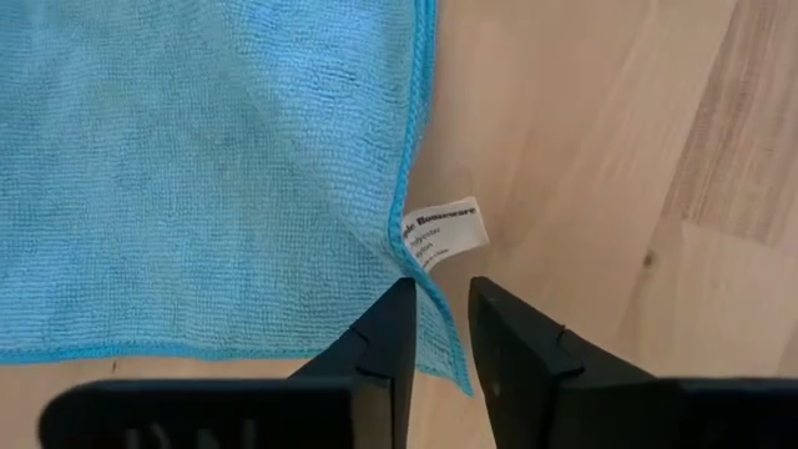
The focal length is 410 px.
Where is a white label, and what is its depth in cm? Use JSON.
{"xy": [443, 233], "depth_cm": 13.5}
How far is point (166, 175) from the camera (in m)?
0.147
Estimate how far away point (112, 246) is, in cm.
14.9
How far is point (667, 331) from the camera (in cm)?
12.8
